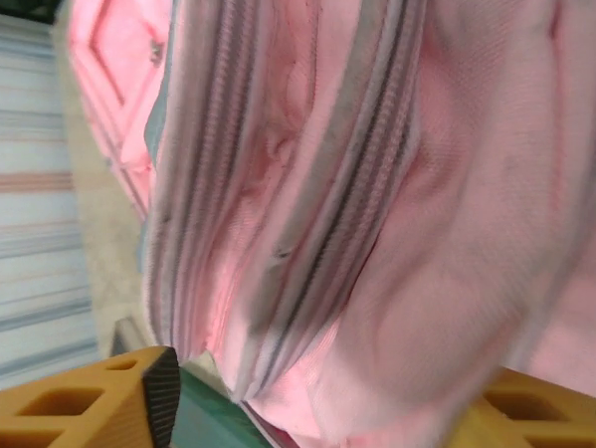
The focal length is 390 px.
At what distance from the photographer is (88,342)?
682 millimetres

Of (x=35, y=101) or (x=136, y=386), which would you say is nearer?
(x=136, y=386)

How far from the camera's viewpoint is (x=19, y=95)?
62.9cm

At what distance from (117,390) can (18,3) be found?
2.555 ft

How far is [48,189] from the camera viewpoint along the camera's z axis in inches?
25.94

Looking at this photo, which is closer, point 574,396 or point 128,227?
point 574,396

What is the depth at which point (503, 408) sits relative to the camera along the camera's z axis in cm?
7.3

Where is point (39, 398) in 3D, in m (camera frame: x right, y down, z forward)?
(-0.045, 0.030, 0.066)

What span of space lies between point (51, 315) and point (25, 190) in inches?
8.41

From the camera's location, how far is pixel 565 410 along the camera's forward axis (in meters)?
0.064

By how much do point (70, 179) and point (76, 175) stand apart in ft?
0.227

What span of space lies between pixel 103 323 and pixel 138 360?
0.615m

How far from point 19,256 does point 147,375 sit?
698 mm

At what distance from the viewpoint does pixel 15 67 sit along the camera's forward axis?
624mm

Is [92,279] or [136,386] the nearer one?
[136,386]

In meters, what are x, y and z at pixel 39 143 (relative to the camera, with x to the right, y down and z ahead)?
(-0.441, -0.137, 0.651)

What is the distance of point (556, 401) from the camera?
6.6cm

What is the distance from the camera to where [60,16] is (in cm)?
59.3

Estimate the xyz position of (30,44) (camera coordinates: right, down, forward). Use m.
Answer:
(-0.445, -0.299, 0.634)

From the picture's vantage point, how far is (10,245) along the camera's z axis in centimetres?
62.0

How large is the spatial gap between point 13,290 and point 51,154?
23.4 cm
